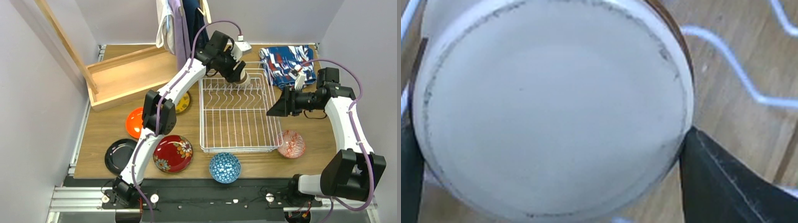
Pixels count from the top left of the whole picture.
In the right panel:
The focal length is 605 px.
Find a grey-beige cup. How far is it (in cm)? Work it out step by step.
Position in the image: (552, 83)
Opposite edges: (414, 127), (663, 3)
Apparent size = √((663 − 414)² + (127 − 3)²) = 278 px
Real size ≈ 6.0 cm
Depth = focal length × real size / apparent size = 605 × 6.0 / 278 = 13.1 cm
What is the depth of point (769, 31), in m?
0.272
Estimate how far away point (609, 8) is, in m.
0.120
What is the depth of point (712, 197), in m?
0.112
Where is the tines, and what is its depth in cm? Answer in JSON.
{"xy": [778, 5], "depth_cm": 27.3}
